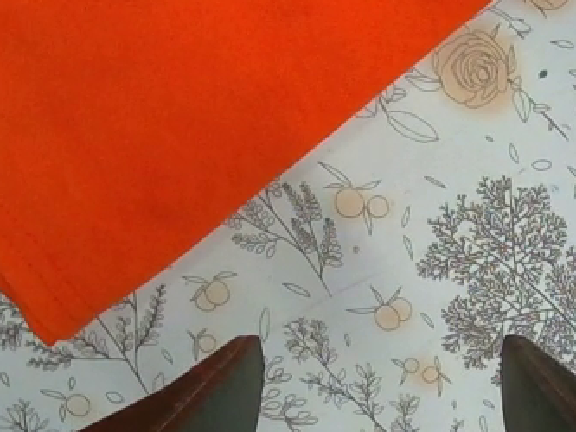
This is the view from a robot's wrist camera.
Q1. Is pixel x=173, y=320 nearer than 20 inches to the camera or not? Answer yes or no.
A1. yes

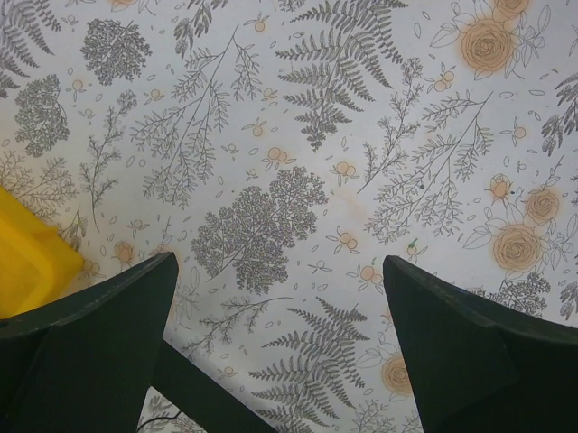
Q2. Is pixel x=306, y=274 nearer than 6 inches to the camera or not? Answer yes or no.
A2. no

